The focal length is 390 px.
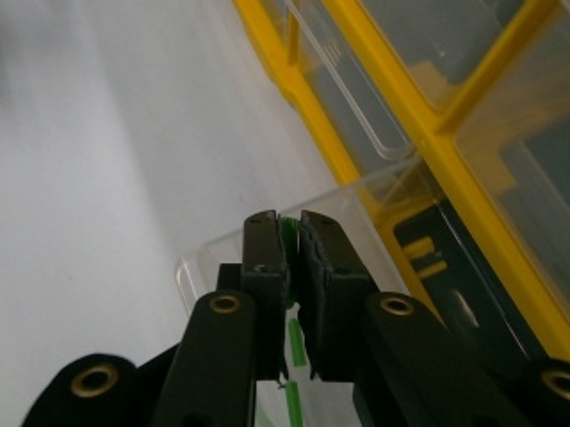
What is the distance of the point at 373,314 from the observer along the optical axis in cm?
7.0

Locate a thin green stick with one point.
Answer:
[287,239]

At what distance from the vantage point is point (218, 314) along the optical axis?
6.8cm

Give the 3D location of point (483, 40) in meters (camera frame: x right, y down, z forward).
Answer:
(0.062, -0.054, 0.127)

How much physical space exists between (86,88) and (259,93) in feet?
0.454

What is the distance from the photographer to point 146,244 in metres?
0.254

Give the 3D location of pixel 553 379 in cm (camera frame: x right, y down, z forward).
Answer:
(3.8, 2.4, 5.9)

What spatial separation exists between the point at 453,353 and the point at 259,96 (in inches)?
10.26

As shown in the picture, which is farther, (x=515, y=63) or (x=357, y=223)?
(x=357, y=223)

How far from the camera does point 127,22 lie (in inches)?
12.44

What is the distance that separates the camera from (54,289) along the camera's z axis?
9.55 inches

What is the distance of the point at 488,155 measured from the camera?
137mm

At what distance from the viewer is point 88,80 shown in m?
0.297

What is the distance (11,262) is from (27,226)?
0.026 meters

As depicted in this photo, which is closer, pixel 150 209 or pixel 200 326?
pixel 200 326

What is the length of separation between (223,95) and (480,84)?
20.4 cm

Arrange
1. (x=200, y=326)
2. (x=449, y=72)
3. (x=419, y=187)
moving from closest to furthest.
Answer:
(x=200, y=326), (x=449, y=72), (x=419, y=187)

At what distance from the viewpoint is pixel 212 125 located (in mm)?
284
